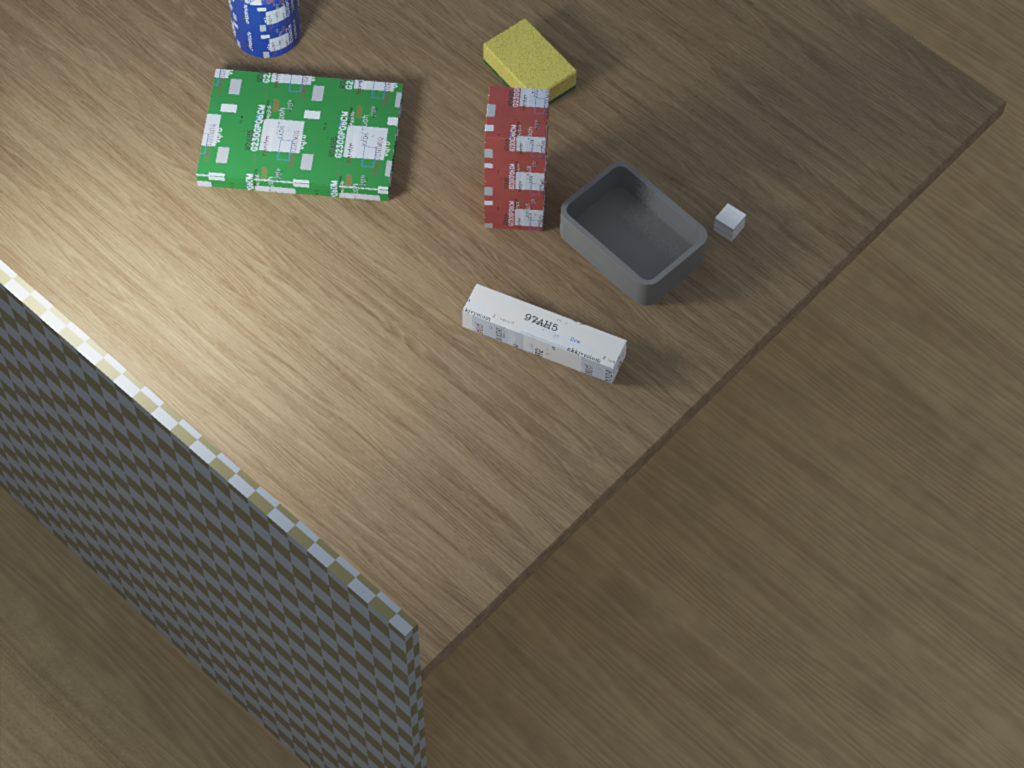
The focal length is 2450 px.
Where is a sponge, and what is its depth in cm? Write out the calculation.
Position in the image: (529, 61)
Opposite edges: (499, 34), (560, 97)
Size in the image = sqrt((560 - 499)^2 + (97 - 34)^2) = 88 px
True size: about 11.7 cm
Distance from the camera = focal length * true size / size in the image = 2450 * 11.7 / 88 = 325.7 cm
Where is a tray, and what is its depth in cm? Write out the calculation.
Position in the image: (633, 233)
Opposite edges: (581, 188), (684, 277)
Size in the image = sqrt((684 - 581)^2 + (277 - 188)^2) = 136 px
True size: about 17.2 cm
Distance from the camera = focal length * true size / size in the image = 2450 * 17.2 / 136 = 309.9 cm
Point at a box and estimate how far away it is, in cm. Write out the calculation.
Position in the image: (516, 157)
Opposite edges: (484, 157), (546, 159)
Size in the image = sqrt((546 - 484)^2 + (159 - 157)^2) = 62 px
True size: about 7.4 cm
Distance from the camera = focal length * true size / size in the image = 2450 * 7.4 / 62 = 292.4 cm
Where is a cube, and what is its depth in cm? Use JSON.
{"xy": [729, 222], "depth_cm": 304.8}
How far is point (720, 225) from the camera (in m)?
3.06
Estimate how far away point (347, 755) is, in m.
3.16
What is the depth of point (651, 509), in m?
3.57
